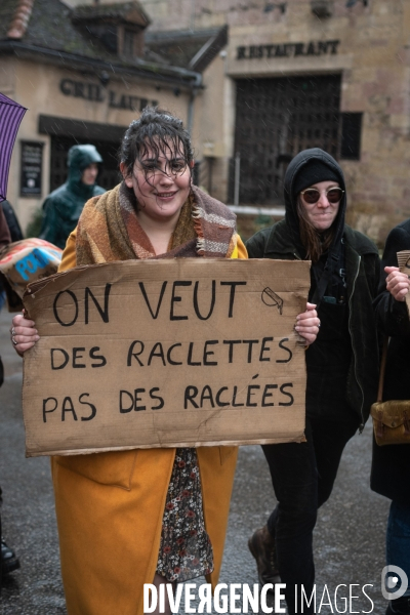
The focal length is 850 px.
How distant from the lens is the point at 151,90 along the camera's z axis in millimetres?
16234

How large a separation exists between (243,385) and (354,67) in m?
14.2

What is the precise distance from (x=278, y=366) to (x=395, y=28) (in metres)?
14.2

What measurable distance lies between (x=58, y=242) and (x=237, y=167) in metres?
11.5

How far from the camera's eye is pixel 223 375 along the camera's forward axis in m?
2.64

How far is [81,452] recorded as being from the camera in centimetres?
254

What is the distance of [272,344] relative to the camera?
265cm

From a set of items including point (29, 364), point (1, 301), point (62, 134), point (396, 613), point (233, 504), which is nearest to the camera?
point (29, 364)

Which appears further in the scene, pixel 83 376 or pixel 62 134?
pixel 62 134

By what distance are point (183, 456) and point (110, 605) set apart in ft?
1.65

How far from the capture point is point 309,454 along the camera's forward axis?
311 centimetres

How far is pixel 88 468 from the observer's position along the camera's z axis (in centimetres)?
260

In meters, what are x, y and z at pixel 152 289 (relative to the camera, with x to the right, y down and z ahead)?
(-0.16, -0.05, 2.56)

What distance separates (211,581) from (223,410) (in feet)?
2.05

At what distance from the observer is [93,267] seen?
251cm

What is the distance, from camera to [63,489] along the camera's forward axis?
2.67 m

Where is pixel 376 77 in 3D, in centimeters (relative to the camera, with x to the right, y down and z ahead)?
(314, -420, 1559)

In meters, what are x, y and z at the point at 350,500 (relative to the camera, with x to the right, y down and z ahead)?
(0.82, 1.09, 4.81)

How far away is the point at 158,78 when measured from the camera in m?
16.1

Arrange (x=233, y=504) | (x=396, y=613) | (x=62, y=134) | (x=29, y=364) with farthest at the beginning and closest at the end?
(x=62, y=134), (x=233, y=504), (x=396, y=613), (x=29, y=364)

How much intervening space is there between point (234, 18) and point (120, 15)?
2.85 metres

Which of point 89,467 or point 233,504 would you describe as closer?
point 89,467

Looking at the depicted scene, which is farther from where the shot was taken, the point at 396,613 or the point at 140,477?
the point at 396,613
